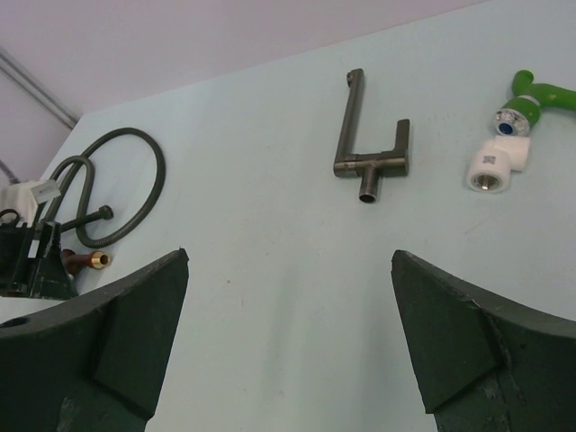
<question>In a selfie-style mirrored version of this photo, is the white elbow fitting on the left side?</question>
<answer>yes</answer>
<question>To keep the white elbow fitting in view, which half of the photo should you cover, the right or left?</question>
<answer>left</answer>
